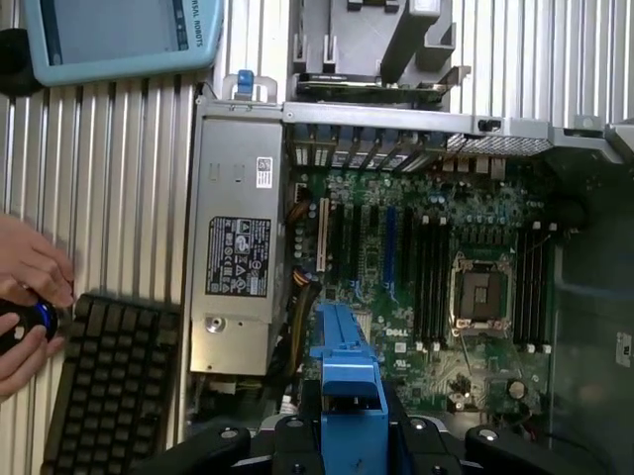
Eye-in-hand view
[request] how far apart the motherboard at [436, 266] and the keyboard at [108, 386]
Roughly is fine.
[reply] roughly 41 centimetres
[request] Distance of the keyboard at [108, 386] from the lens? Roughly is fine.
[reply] The depth is 45 centimetres.
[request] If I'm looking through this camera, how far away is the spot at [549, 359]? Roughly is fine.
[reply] I'd estimate 48 centimetres.
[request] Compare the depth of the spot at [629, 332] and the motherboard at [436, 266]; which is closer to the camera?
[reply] That's the spot at [629, 332].
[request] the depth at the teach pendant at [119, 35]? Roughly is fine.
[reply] The depth is 46 centimetres.
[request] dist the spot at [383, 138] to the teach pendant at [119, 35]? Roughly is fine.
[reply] Approximately 34 centimetres.
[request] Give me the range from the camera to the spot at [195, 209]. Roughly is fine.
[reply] Roughly 32 centimetres from the viewpoint.
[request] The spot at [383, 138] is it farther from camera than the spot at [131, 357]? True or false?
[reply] False
